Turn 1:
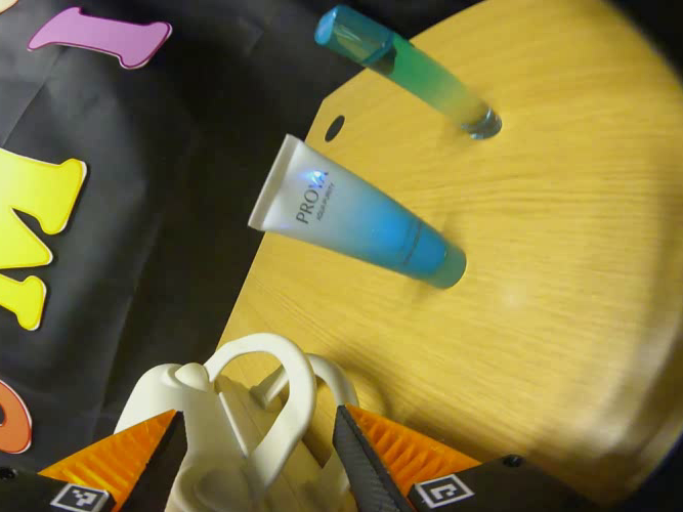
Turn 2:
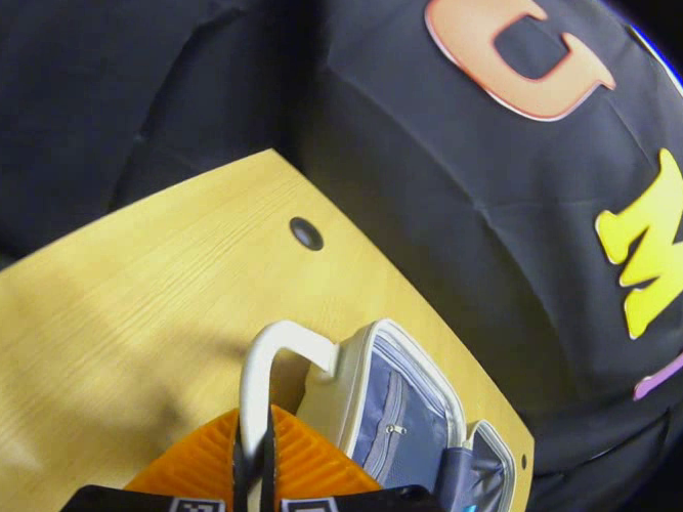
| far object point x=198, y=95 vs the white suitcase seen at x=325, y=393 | point x=198, y=95 |
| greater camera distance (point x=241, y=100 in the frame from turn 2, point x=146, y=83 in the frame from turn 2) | point x=241, y=100 in the frame from turn 2 |
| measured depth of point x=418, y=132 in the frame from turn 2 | 42.1 centimeters |
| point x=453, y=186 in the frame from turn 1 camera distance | 25.6 centimeters |
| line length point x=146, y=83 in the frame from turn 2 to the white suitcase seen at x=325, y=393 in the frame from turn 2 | 47.0 centimeters |
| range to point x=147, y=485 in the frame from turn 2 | 5.8 centimeters |
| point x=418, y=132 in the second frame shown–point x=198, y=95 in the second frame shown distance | 33.2 centimeters |
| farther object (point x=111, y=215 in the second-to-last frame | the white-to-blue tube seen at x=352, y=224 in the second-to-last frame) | point x=111, y=215 in the second-to-last frame |
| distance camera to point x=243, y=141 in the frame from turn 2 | 47.1 centimeters |
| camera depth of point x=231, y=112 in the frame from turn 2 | 44.0 centimeters |
